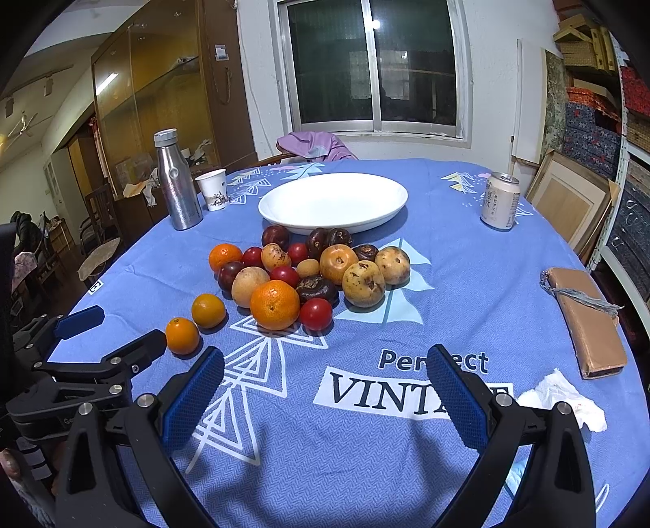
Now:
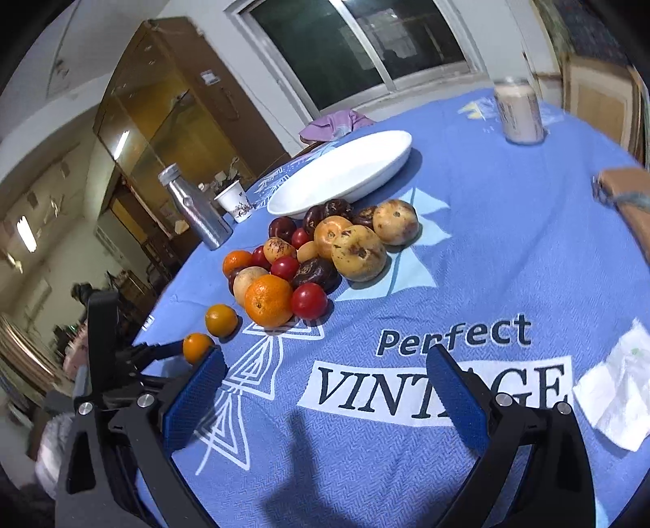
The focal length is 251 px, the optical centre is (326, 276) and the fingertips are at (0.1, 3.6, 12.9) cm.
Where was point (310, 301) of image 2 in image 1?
[320, 315]
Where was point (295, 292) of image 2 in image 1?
[306, 303]
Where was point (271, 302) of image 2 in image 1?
[285, 307]
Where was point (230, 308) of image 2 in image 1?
[220, 300]
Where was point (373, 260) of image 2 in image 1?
[378, 293]
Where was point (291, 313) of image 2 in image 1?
[293, 321]
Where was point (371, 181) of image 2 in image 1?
[371, 222]
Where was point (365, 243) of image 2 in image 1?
[376, 278]
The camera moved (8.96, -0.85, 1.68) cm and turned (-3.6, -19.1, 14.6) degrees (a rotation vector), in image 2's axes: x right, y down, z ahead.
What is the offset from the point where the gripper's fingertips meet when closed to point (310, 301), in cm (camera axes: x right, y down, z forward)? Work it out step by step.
Same point in image 1: (320, 315)
Lens distortion: small
With the camera's turn undone = (320, 315) rotated by (3.6, 19.1, -14.6) degrees = (414, 290)
Shift in x = 414 - 310 = 104 px
Pixels from centre = 414 - 326 = 88 px
Depth = (focal length * move right - pixels from centre * move ahead) / shift = (251 * 8.96 - 88 * 1.68) / 104 = (2248.96 - 147.84) / 104 = 2101.12 / 104 = 20.2 cm
Right of the camera = (x - centre x) * depth / focal length = (310 - 326) * 20.2 / 251 = -1.3 cm
Down from the camera = (y - centre y) * depth / focal length = (301 - 276) * 20.2 / 251 = 2.0 cm
From the fingertips = (right, down, depth) - fingertips = (-1.3, 2.0, 20.2) - (0.1, 3.6, 12.9) = (-1.4, -1.6, 7.3) cm
Is that point where the fingertips would close? no
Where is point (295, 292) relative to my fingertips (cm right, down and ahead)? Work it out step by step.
Same point in image 1: (306, 303)
Lens distortion: small
With the camera's turn undone = (306, 303) rotated by (3.6, 19.1, -14.6) degrees = (396, 281)
Shift in x = 396 - 295 = 101 px
Pixels from centre = 396 - 326 = 70 px
Depth = (focal length * move right - pixels from centre * move ahead) / shift = (251 * 8.96 - 70 * 1.68) / 101 = (2248.96 - 117.6) / 101 = 2131.36 / 101 = 21.1 cm
Right of the camera = (x - centre x) * depth / focal length = (295 - 326) * 21.1 / 251 = -2.6 cm
Down from the camera = (y - centre y) * depth / focal length = (292 - 276) * 21.1 / 251 = 1.3 cm
From the fingertips = (right, down, depth) - fingertips = (-2.6, 1.3, 21.1) - (0.1, 3.6, 12.9) = (-2.7, -2.3, 8.2) cm
Is that point where the fingertips would close? no
